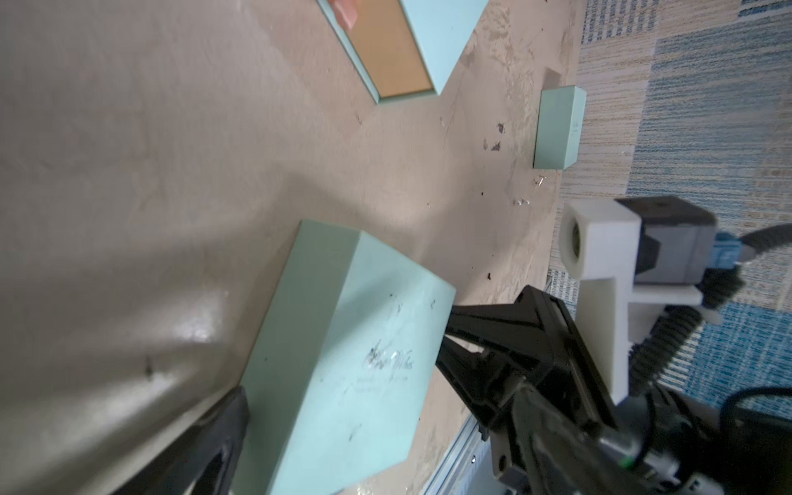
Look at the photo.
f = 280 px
What's the approach distance from the fingertips to the matching mint-green box at (x=557, y=129)?

28.2 cm

What's the approach distance from the fingertips to the earrings at (x=521, y=201)?

25.3 cm

Which way should I jog the tool to line it up with the matching mint-green box at (x=557, y=129), left or right?

Right

what sideways move puts the gripper in line with the earrings at (x=521, y=201)?

Right by 16.6 cm

To get the matching mint-green box at (x=557, y=129) straight ahead of the gripper, up or down in its camera view?

Up

